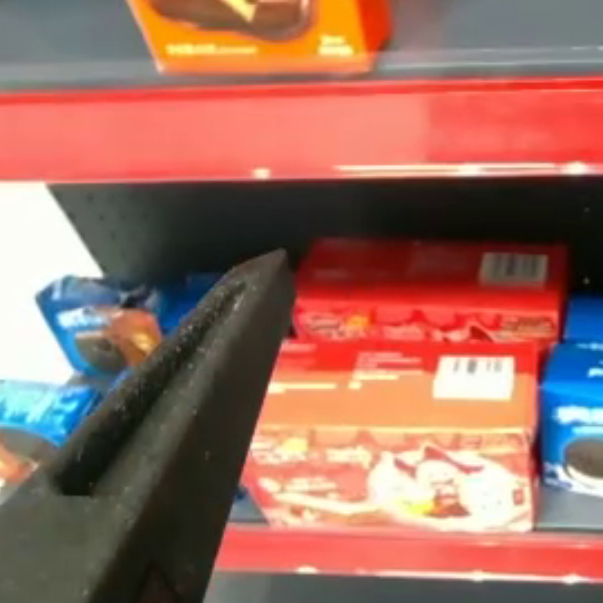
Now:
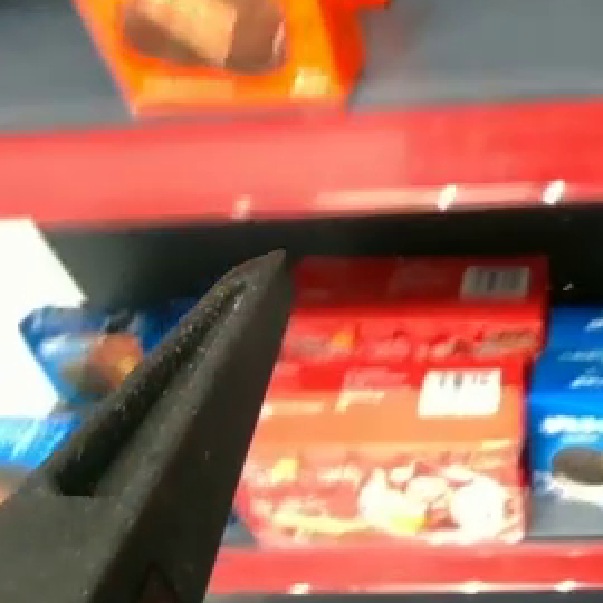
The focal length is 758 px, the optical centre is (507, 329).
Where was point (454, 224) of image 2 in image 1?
[474, 203]
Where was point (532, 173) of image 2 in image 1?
[554, 151]
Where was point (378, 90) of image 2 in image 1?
[403, 61]
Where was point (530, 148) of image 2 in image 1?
[553, 125]
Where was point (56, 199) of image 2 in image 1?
[74, 164]
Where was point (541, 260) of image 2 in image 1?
[560, 248]
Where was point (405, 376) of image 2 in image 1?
[419, 360]
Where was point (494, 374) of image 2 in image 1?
[508, 361]
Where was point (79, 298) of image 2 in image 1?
[99, 273]
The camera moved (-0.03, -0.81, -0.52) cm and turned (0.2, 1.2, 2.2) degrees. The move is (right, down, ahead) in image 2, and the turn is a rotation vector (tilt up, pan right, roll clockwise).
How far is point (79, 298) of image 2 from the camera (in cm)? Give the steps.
Match in image 1: (99, 273)
Lens distortion: small
With the camera's turn undone = (99, 273) rotated by (-0.2, -1.2, -2.2) degrees = (77, 291)
Shift in y = 291 - 298 = -7 px, too small to triangulate
Estimated depth ~ 84.6 cm
